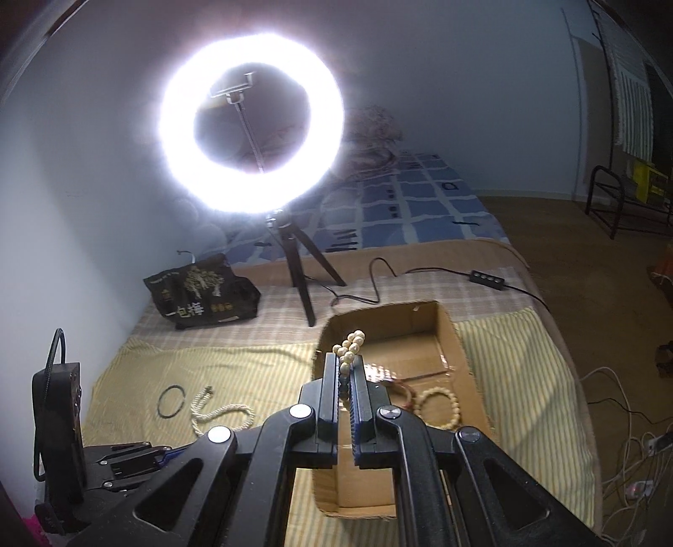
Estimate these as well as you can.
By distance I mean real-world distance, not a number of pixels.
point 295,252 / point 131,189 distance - 0.615 meters
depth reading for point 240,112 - 0.270 meters
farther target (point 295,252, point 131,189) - Point 131,189
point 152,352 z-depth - 0.469 meters
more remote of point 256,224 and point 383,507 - Point 256,224
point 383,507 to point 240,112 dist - 0.509 meters
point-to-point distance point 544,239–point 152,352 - 1.633 meters
